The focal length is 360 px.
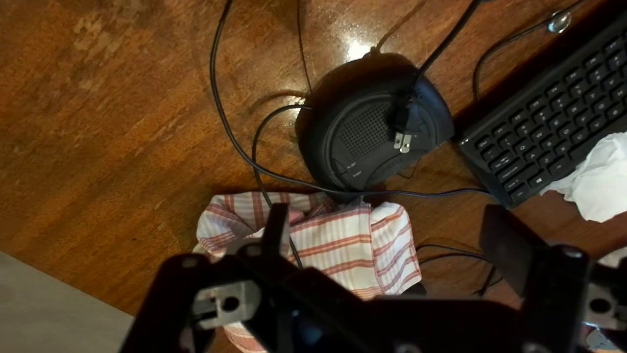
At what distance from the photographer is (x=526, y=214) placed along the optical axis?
0.448 m

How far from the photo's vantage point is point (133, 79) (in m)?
0.307

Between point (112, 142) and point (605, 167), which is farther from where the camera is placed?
point (605, 167)

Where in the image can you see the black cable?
(446, 41)

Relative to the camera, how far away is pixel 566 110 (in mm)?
344

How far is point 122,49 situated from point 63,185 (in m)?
0.152

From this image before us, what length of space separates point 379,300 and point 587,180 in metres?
0.425

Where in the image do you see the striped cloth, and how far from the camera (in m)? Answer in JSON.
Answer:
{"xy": [338, 240], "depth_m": 0.343}

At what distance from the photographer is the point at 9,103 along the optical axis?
0.305 m

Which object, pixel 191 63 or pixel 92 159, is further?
pixel 92 159

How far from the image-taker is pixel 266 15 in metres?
0.294

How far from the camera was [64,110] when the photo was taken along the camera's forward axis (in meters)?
0.313

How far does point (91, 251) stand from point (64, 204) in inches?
2.51

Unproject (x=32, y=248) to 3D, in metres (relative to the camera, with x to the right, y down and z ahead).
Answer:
(-0.302, 0.075, 0.382)

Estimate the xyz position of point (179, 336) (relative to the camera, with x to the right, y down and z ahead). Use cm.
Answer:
(-3.1, 3.5, 8.0)

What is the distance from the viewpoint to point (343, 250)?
13.70 inches

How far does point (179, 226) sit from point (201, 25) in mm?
210

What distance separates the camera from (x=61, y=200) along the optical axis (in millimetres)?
357

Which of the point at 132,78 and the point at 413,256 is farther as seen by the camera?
the point at 413,256
